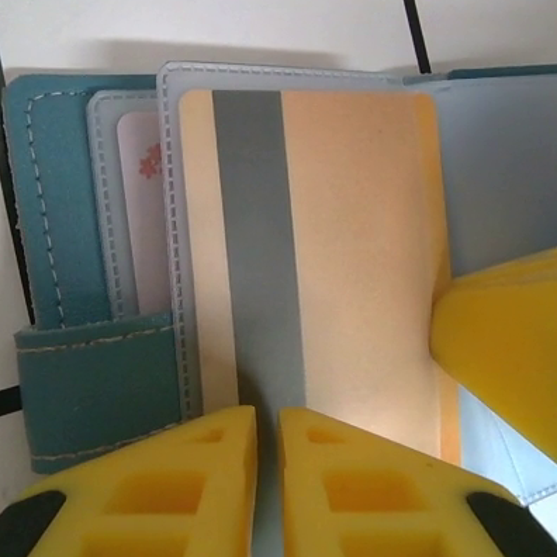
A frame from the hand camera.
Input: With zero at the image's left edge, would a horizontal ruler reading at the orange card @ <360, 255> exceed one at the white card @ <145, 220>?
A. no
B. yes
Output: B.
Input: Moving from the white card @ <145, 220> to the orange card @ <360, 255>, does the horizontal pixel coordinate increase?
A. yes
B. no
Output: A.
